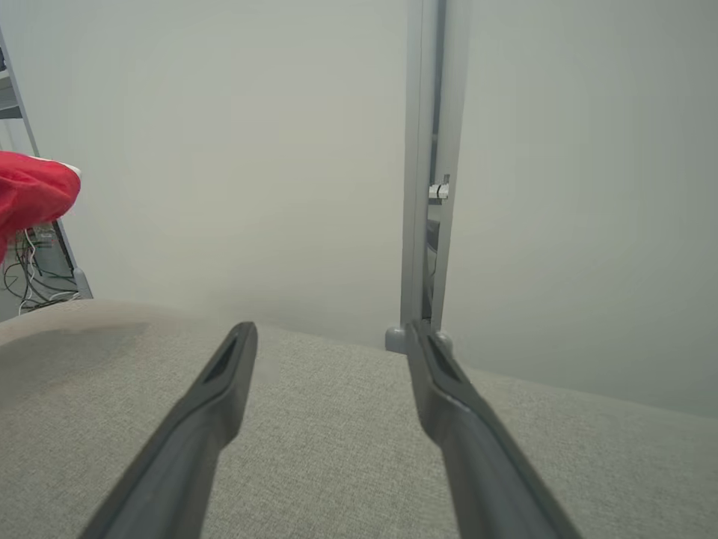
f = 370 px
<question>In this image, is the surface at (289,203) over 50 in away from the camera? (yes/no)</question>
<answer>no</answer>
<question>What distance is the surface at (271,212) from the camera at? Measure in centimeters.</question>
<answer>67.4 cm from the camera.</answer>
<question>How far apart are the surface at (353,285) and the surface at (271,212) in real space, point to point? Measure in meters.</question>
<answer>Looks like 0.200 m.</answer>
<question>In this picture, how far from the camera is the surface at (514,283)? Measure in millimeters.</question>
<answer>About 561 mm from the camera.</answer>
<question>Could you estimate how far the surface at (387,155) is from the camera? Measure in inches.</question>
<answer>The surface at (387,155) sits about 22.1 in away.</answer>
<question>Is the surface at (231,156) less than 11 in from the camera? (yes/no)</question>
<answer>no</answer>
